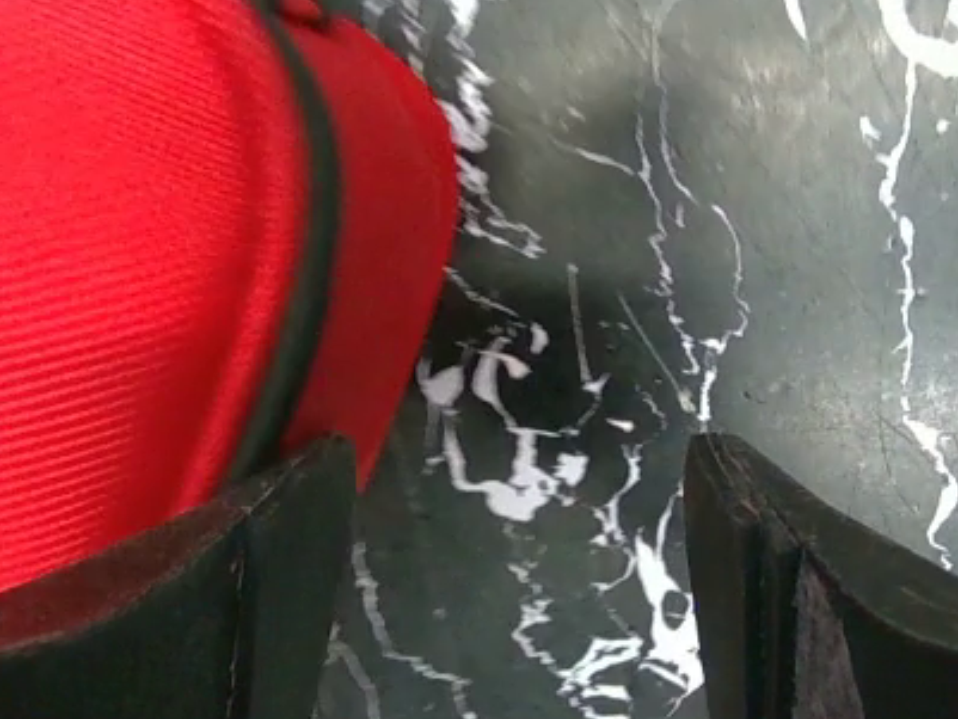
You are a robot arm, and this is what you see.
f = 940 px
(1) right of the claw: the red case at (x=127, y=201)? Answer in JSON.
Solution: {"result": false}
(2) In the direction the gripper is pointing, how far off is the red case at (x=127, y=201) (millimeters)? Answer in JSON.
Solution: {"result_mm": 7}
